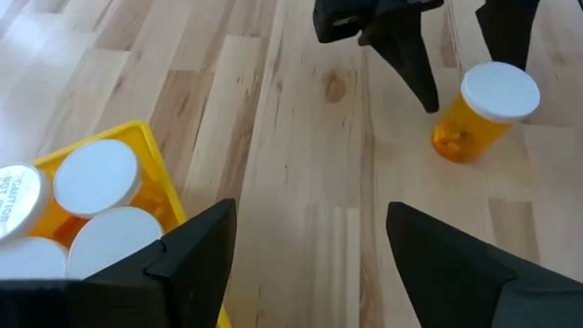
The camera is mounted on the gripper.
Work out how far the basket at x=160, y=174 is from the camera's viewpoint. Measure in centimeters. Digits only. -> 18.5
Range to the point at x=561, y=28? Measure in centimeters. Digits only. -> 33.0
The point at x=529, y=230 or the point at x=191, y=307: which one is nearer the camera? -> point at x=191, y=307
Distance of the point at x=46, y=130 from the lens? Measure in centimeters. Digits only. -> 27.1
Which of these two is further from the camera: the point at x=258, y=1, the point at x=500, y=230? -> point at x=258, y=1
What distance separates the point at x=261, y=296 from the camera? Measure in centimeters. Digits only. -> 21.3
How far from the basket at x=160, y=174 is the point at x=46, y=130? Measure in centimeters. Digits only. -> 16.4
